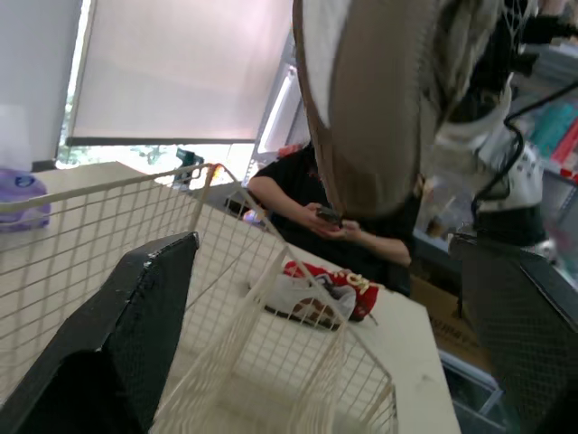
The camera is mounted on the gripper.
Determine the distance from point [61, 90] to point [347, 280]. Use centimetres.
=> 82.1
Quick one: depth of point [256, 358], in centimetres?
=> 43.2
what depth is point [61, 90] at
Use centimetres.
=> 86.1
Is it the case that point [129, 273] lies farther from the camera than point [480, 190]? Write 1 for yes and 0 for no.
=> 0
